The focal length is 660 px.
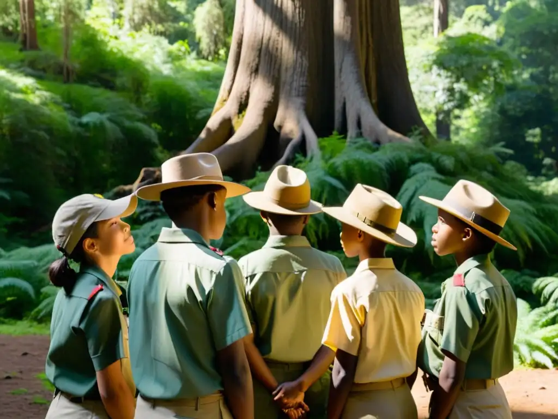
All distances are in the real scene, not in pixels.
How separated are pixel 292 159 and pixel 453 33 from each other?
1598 cm

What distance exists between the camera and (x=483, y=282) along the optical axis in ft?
10.1

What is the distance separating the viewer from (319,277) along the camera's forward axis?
10.7 feet

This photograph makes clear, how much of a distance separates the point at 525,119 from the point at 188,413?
836 inches

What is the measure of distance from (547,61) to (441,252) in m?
21.9

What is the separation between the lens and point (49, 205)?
36.7 ft

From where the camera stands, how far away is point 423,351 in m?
3.26

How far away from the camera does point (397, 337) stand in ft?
9.97

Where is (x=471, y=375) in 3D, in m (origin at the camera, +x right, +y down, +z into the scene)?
(0.88, 0.76, 3.05)

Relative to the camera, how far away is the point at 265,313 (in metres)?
3.21

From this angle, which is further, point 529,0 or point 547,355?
point 529,0

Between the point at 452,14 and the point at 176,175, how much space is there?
127 feet

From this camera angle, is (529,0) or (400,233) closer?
(400,233)

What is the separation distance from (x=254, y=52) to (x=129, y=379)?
7831 mm

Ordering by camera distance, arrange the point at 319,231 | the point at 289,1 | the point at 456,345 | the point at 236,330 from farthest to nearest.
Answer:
the point at 289,1 > the point at 319,231 > the point at 456,345 > the point at 236,330

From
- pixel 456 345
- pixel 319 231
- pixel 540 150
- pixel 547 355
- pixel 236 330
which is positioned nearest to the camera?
pixel 236 330

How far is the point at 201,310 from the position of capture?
2543 millimetres

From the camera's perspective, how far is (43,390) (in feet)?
17.4

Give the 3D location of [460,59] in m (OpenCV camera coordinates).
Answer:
(4.48, -3.69, 16.39)

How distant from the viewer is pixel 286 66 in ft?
32.3

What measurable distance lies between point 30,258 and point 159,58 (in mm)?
8766

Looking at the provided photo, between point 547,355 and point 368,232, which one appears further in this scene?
point 547,355

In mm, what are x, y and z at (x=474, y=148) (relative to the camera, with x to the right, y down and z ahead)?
(2935, -918, 9953)
